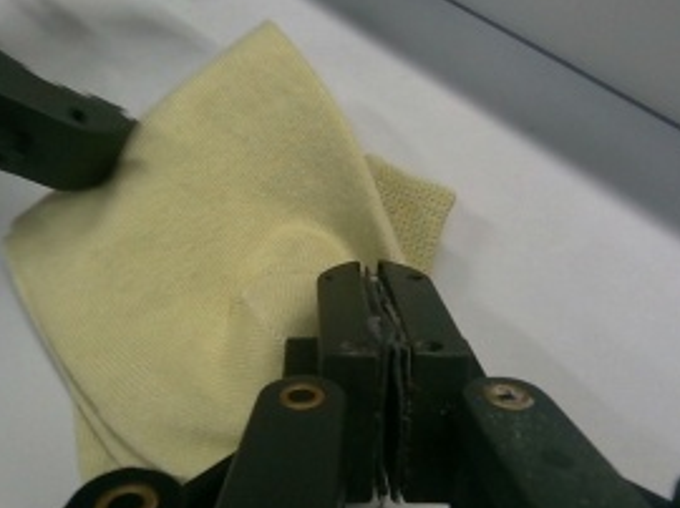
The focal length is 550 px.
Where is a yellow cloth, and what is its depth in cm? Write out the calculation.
Pixel: (167, 262)
Opposite edges: (68, 387), (346, 128)
Apparent size = sqrt((346 - 68)^2 + (387 - 128)^2) = 380 px
Real size ≈ 8.1 cm
Depth = focal length * real size / apparent size = 550 * 8.1 / 380 = 11.7 cm
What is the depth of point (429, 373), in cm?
7.0
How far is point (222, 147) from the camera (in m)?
0.12
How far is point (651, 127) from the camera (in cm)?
14.8
